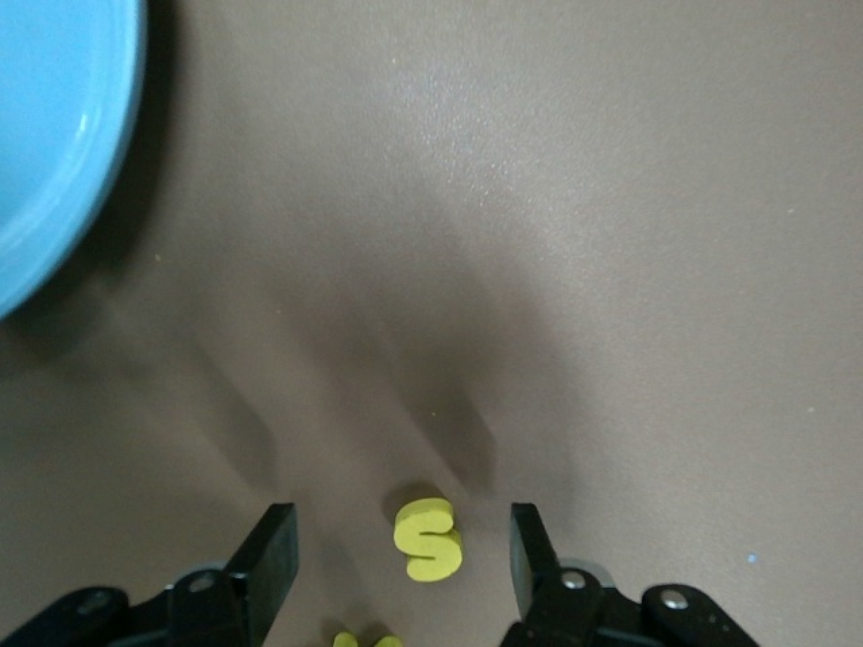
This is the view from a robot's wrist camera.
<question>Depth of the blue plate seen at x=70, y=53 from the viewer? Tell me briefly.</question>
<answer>I'd say 13.4 centimeters.</answer>
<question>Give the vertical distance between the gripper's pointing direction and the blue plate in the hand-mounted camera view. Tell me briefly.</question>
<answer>It's 13.6 centimeters up.</answer>
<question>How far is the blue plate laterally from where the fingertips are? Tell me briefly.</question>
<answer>Approximately 8.4 centimeters left.</answer>
